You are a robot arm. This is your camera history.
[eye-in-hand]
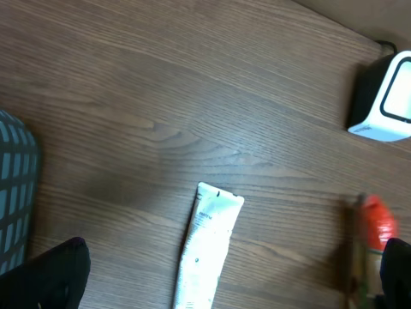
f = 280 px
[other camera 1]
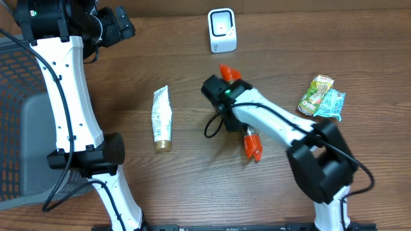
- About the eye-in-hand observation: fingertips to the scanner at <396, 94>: 398 millimeters.
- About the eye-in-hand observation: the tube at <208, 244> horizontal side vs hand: Left.
